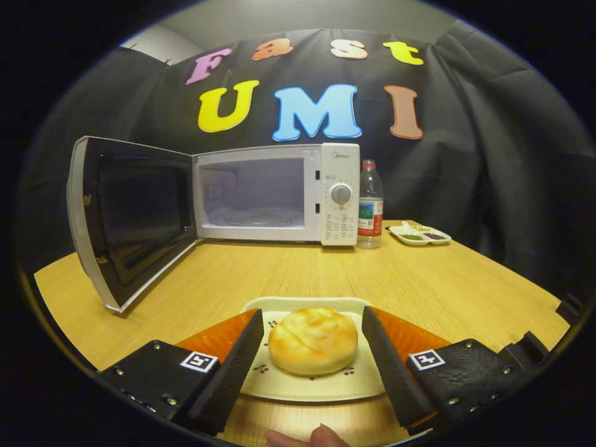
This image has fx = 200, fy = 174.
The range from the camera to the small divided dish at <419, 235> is 19.0 in.
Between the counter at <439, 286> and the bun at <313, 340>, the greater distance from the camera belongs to the counter.
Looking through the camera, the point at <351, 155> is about 14.4 in away.
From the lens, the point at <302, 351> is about 4.6 in away.
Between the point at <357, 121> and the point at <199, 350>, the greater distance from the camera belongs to the point at <357, 121>.
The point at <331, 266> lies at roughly 13.8 in from the camera.
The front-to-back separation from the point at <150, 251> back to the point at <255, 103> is 16.1 in.
